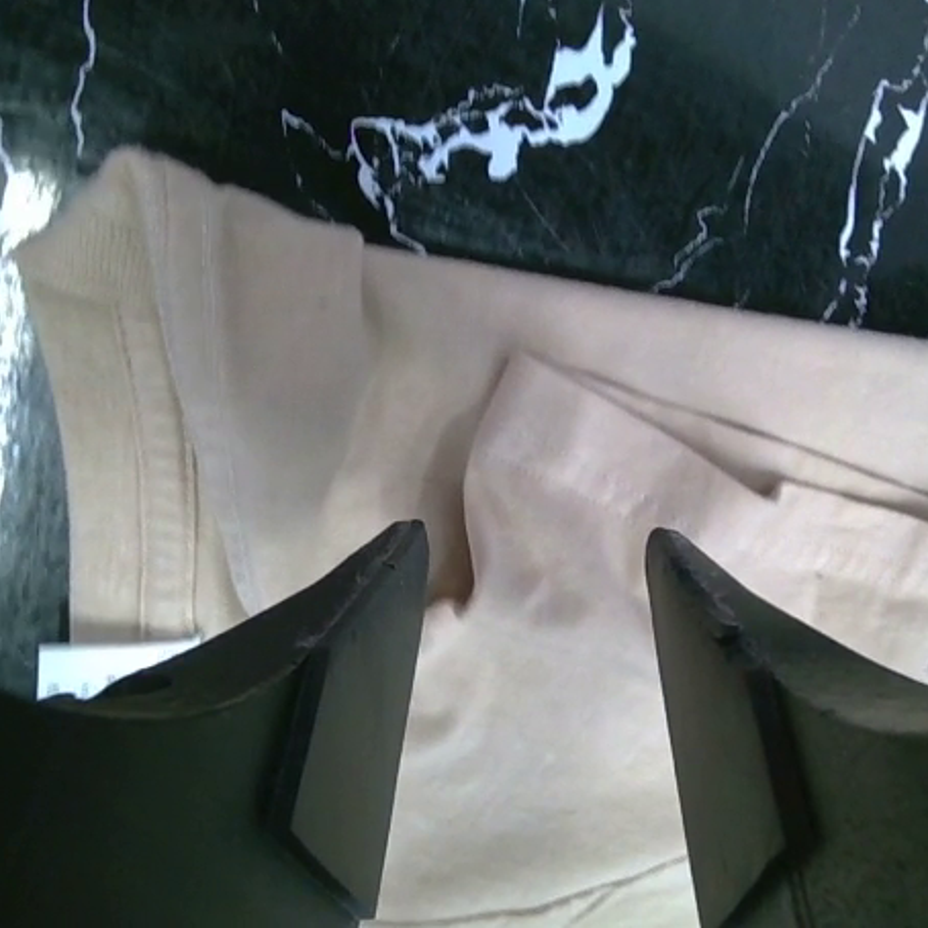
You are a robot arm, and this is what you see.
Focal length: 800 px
Q1. If I flick the white label at (74, 671) sideways toward whichever left-or-right border of the image is closest, does it go right or left?
A1. left

Q2. Suppose another picture is butted against this photo's right edge. Is the white label at (74, 671) nearer that shared border than the opposite edge?
A2. no

